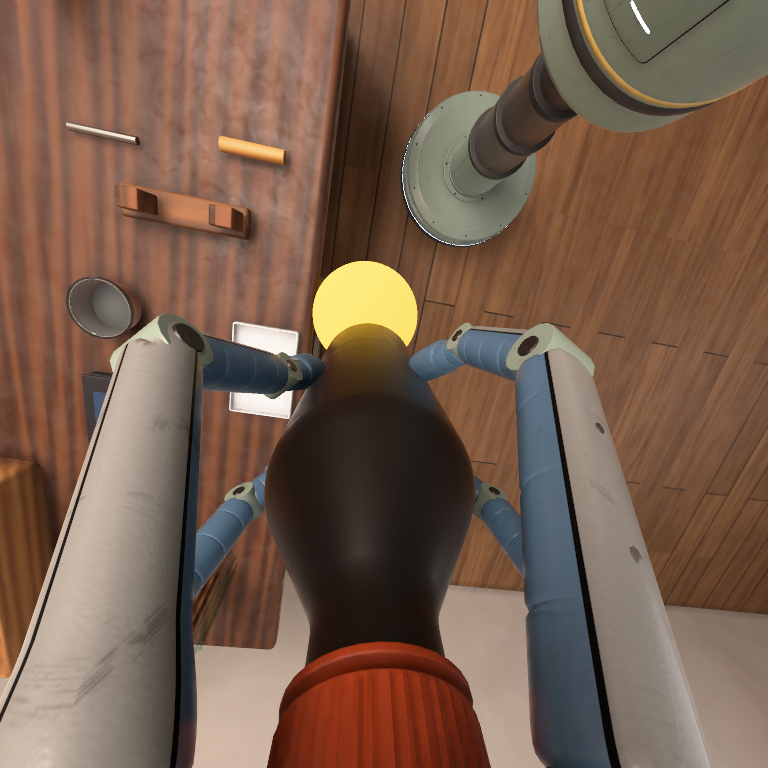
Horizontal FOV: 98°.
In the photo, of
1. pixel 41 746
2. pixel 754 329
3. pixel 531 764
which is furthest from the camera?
pixel 754 329

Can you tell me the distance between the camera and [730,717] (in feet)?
5.16

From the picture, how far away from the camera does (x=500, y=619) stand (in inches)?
72.47

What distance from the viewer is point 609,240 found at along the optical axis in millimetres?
1425

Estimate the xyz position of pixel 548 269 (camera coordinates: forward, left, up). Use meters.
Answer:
(1.450, -0.721, 0.502)

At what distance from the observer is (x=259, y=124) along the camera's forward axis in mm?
531

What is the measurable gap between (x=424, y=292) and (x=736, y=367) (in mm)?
1619

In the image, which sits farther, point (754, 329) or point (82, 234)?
point (754, 329)

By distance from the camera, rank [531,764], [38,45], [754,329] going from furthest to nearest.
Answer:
1. [754,329]
2. [531,764]
3. [38,45]

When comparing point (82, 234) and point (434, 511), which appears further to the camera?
point (82, 234)

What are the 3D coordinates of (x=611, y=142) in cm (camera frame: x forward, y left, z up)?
(131.0, -90.1, 95.7)

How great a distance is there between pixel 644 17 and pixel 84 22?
724 mm

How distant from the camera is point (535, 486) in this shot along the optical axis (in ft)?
0.17

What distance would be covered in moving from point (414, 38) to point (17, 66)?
1211mm

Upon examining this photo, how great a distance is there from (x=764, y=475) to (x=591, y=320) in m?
1.47

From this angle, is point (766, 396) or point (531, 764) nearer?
point (531, 764)

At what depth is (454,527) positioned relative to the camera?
84 millimetres

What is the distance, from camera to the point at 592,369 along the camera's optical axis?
75 mm

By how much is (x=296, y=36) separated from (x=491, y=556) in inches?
88.40

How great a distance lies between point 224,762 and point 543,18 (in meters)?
2.03

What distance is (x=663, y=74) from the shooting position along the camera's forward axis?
33.3 cm

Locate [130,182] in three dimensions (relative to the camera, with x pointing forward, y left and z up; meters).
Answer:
(0.547, 0.419, 0.333)

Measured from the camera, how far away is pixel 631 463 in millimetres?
1791
